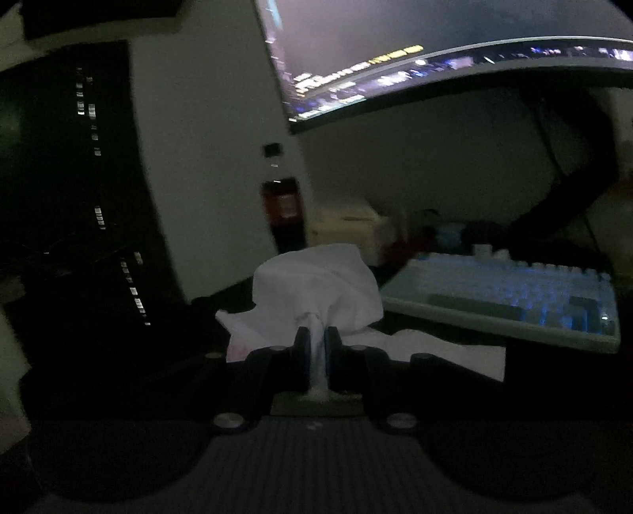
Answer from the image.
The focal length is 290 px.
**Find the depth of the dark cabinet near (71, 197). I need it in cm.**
89.7

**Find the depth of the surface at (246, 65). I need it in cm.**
77.3

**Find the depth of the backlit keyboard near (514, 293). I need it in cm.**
28.0

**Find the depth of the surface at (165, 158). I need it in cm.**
115.0

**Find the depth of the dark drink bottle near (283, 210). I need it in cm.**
44.5

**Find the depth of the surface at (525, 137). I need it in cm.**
37.9

